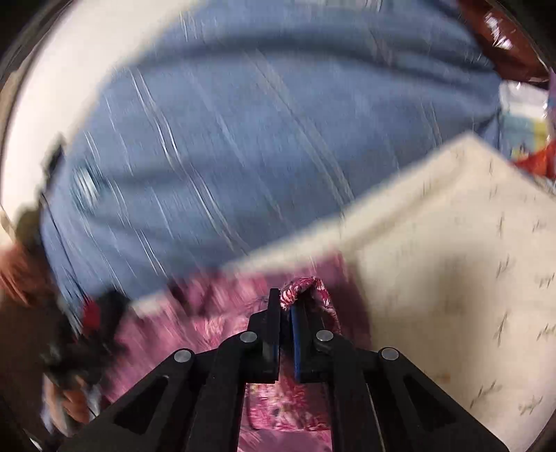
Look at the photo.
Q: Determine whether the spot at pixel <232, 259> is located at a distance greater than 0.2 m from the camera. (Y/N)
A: Y
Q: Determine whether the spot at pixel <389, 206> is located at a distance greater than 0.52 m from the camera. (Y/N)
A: N
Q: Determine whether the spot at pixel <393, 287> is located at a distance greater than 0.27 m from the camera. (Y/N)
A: N
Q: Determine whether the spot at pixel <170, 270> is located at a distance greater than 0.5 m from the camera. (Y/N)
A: N
